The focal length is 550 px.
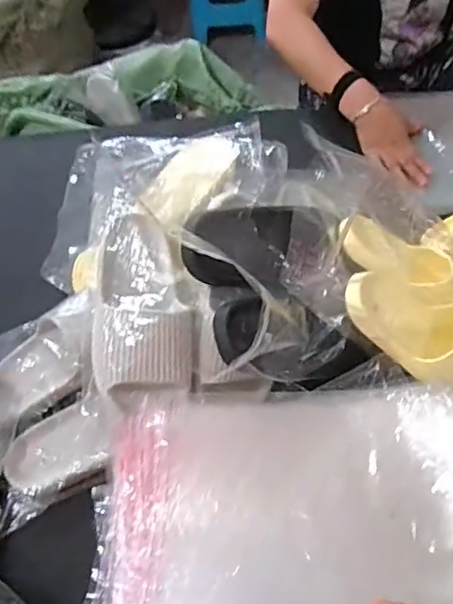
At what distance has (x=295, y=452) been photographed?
58.7 centimetres

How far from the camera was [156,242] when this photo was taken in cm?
69.3

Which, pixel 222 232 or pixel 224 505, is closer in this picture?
pixel 224 505

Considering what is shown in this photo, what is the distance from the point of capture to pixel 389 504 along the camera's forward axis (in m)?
0.544

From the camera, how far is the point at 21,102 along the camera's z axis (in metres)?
1.350

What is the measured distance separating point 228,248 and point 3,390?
33.3 centimetres

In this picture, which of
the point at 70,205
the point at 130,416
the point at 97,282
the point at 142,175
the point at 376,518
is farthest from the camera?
the point at 70,205

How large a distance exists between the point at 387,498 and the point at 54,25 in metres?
2.029

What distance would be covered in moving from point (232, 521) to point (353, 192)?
466 mm

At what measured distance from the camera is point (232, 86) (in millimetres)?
1541

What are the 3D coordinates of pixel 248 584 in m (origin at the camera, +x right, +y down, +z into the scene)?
(0.022, 0.284, 0.523)

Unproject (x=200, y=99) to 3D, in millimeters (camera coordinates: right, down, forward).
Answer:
(-59, -527, 1541)

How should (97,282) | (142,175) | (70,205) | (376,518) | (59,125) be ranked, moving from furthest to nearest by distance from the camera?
(59,125), (70,205), (142,175), (97,282), (376,518)

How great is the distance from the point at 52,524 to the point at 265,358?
0.388 meters

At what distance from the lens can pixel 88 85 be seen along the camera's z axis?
53.58 inches

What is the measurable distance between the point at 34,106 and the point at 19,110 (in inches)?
1.36

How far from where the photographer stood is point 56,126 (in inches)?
51.30

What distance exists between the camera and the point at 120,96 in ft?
4.500

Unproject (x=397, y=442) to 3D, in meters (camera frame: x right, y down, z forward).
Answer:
(0.186, 0.154, 0.563)

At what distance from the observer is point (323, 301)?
624 mm

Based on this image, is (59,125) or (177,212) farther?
(59,125)

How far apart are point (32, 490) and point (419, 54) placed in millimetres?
1117

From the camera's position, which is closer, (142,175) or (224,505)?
(224,505)
